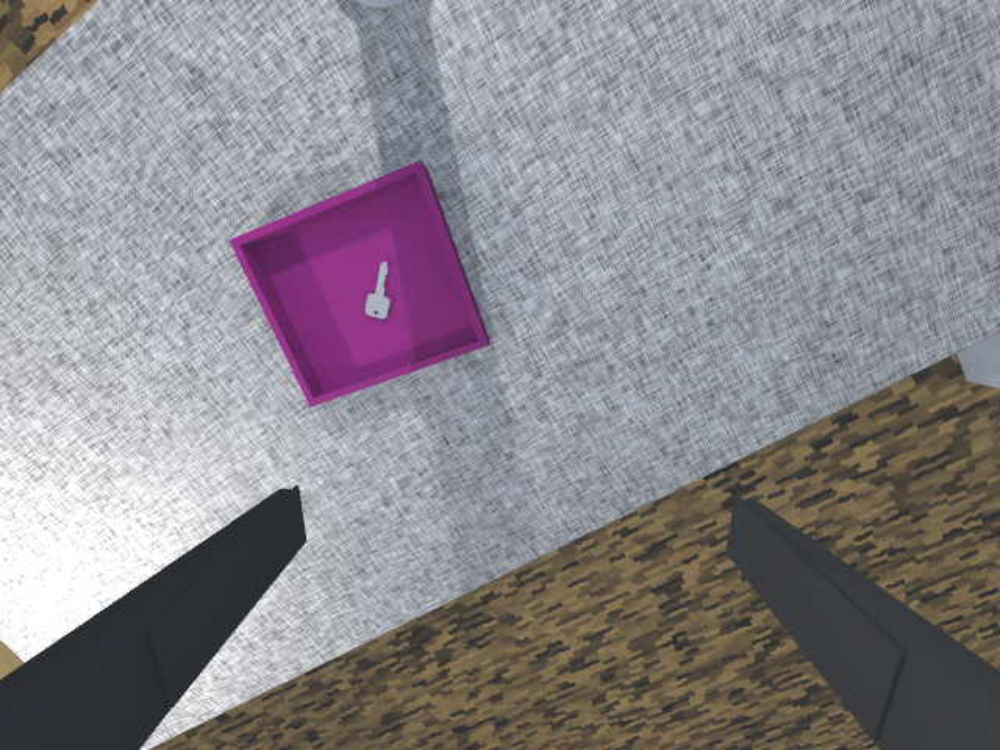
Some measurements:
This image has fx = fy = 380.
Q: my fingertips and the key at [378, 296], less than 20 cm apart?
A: No
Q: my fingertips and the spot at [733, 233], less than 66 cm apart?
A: Yes
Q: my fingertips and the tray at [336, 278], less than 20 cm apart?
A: No
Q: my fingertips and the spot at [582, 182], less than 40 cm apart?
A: Yes
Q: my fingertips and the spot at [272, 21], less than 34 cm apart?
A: No
